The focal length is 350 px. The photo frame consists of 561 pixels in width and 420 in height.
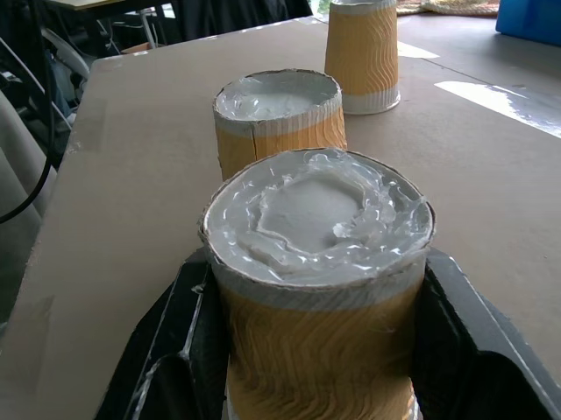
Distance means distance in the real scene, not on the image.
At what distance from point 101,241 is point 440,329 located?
19.7 centimetres

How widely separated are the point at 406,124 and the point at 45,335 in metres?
0.272

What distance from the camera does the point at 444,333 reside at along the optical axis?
0.206ft

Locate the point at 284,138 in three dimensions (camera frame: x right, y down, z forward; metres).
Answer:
(0.003, -0.026, 0.124)

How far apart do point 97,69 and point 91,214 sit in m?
0.378

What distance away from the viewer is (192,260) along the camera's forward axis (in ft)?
0.266

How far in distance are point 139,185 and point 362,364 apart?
22.4 cm

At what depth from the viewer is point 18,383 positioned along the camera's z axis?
0.139 m

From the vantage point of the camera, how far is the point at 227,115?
13.3 centimetres

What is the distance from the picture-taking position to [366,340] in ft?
0.216

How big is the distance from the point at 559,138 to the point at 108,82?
0.491 meters

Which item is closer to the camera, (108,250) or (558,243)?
(558,243)

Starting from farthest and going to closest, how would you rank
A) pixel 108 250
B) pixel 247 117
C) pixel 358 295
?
pixel 108 250, pixel 247 117, pixel 358 295

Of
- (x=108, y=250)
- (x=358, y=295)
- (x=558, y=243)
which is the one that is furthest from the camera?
(x=108, y=250)

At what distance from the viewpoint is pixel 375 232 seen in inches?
2.78

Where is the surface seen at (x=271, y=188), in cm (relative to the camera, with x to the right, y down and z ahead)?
(-0.1, -0.5, 8.7)

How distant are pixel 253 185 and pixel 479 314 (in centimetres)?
5.6

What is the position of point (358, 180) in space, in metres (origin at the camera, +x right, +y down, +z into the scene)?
(0.020, -0.007, 0.084)

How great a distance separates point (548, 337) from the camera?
12.6 cm

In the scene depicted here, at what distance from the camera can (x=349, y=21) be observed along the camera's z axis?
0.263m

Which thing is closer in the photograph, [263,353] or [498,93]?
[263,353]

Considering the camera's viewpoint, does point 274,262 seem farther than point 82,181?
No

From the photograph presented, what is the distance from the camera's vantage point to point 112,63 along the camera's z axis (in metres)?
0.527
